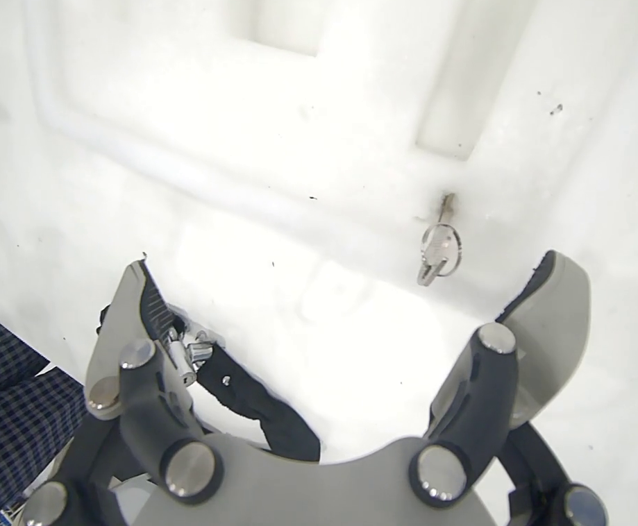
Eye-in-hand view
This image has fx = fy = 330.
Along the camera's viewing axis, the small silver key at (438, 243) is 138 mm out.
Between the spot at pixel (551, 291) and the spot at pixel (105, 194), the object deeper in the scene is the spot at pixel (105, 194).
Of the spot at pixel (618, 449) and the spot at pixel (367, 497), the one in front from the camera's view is the spot at pixel (367, 497).
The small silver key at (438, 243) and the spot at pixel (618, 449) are 178 mm apart.
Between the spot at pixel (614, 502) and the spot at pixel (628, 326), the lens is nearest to the spot at pixel (628, 326).
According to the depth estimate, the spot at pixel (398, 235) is 148 mm from the camera.
